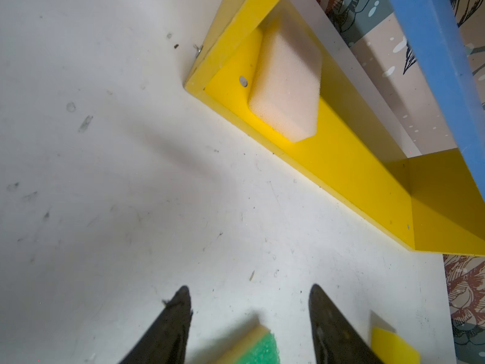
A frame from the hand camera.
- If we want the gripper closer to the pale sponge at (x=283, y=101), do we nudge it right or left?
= right
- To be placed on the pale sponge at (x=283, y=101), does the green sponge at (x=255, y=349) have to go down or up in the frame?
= up
